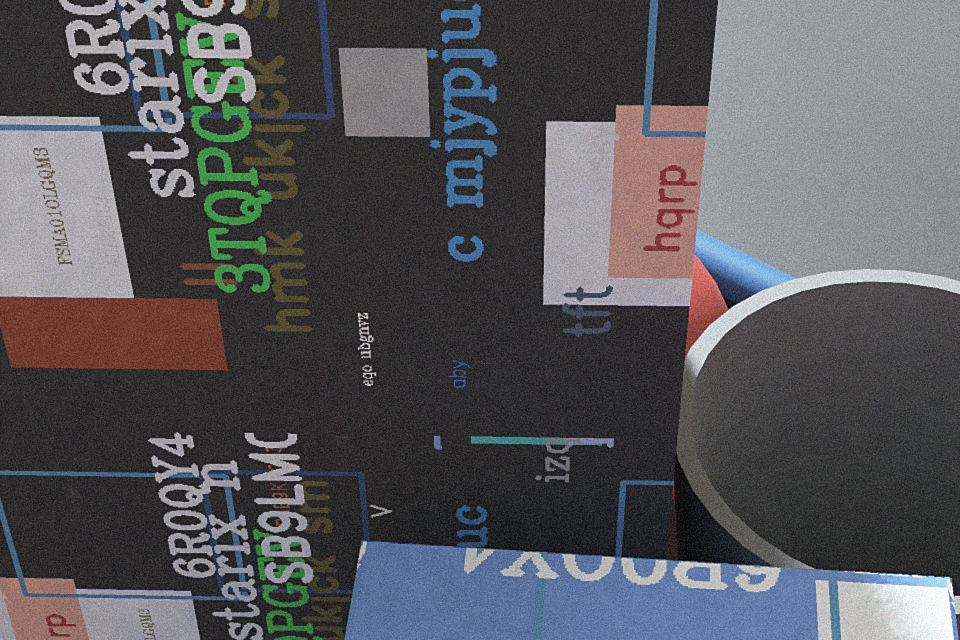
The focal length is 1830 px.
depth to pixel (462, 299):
224mm
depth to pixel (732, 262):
452mm
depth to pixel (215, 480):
249mm
